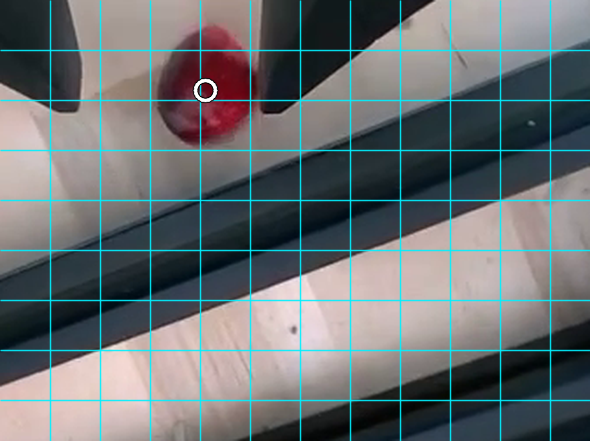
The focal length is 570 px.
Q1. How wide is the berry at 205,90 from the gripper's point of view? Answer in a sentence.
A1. I'd put it at 2.2 cm.

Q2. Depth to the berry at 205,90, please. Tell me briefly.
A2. 11.1 cm or so.

